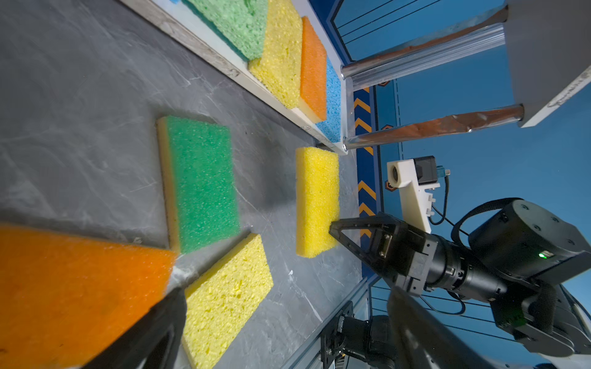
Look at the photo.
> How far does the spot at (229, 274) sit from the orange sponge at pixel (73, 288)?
0.128 m
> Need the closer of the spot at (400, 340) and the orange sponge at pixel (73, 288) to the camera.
The spot at (400, 340)
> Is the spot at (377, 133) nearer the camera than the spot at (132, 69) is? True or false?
False
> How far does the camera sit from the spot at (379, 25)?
0.635 m
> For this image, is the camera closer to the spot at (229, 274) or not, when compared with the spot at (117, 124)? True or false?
False
